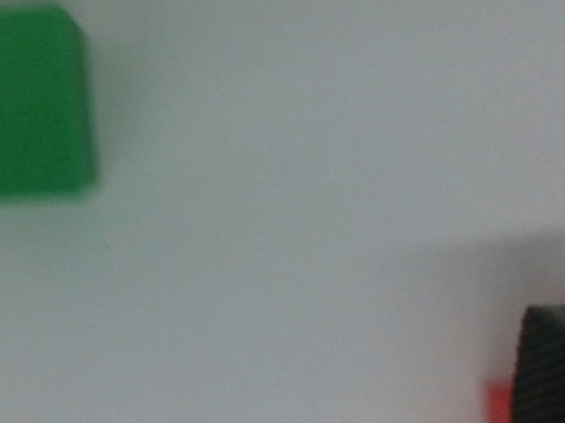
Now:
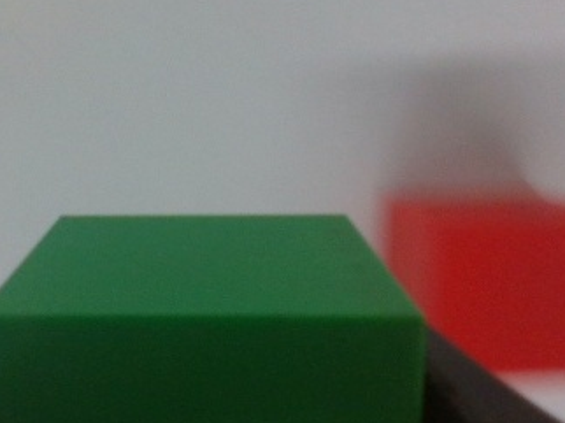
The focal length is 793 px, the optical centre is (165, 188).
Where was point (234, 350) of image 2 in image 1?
moved
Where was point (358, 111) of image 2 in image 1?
[438, 292]
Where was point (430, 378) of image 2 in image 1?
on the gripper
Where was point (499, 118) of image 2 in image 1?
out of view
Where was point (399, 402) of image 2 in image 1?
on the gripper
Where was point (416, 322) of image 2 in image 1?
on the gripper
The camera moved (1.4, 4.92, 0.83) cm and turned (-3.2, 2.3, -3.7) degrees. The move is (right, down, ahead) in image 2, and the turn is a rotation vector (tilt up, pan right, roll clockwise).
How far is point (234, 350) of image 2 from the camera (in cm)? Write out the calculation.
Match in image 1: it moved, so can't triangulate
Estimated depth: about 9.0 cm
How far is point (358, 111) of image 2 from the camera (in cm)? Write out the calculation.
Match in image 1: (438, 292)
Lens distortion: small
Without the rotation = (438, 292) rotated by (3.2, -2.3, 3.7) degrees = (396, 262)
Parallax in y = 262 - 111 = 151 px
Pixels from centre = 262 - 188 = 74 px
Depth = (focal length * move down - pixels from centre * move ahead) / parallax = (793 * 4.92 - 74 * 0.83) / 151 = (3901.56 - 61.42) / 151 = 3840.14 / 151 = 25.4 cm
